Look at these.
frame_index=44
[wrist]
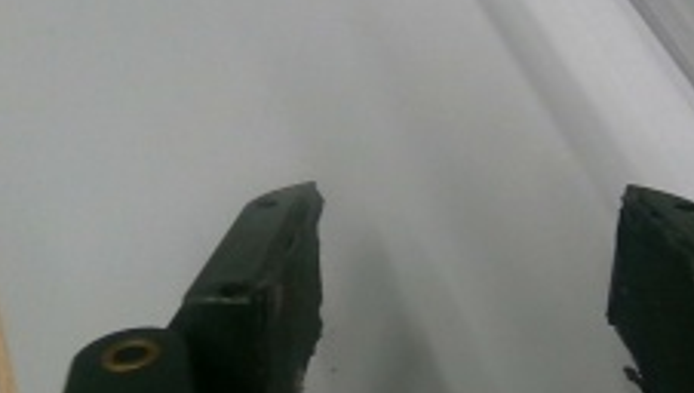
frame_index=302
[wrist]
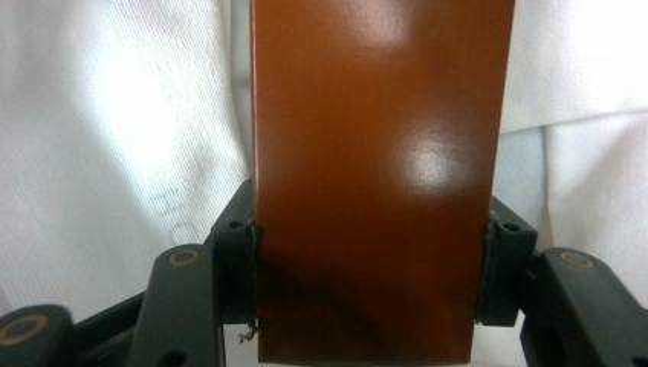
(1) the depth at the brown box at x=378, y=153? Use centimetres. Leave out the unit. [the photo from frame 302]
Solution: 7.6
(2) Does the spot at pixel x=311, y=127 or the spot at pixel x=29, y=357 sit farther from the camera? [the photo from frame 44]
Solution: spot at pixel x=311, y=127
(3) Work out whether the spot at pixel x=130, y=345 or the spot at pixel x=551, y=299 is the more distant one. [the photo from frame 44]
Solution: spot at pixel x=551, y=299
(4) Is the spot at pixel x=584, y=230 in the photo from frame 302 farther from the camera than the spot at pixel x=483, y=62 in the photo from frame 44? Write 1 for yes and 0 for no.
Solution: 0
